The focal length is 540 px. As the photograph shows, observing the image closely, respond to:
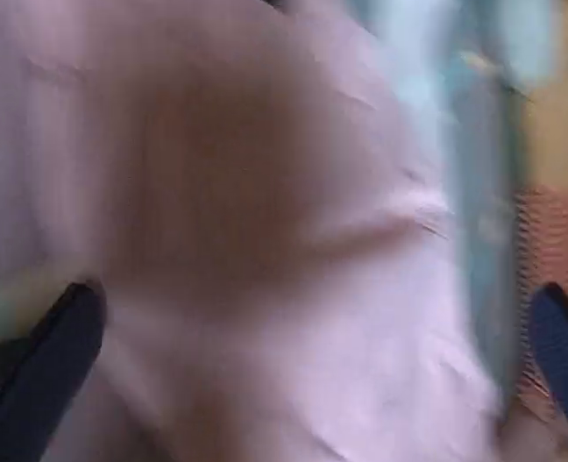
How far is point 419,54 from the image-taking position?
1.006ft

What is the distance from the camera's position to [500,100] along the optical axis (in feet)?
1.802

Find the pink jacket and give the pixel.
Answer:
(223,123)

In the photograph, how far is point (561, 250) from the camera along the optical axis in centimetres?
90.5

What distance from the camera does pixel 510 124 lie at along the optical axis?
0.614 meters

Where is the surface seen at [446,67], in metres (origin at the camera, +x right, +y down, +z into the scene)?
(0.115, -0.113, 0.354)

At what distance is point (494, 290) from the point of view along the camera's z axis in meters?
0.498

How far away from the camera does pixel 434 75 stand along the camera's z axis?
0.326 meters

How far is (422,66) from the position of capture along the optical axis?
30.9 cm

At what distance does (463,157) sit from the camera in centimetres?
39.2
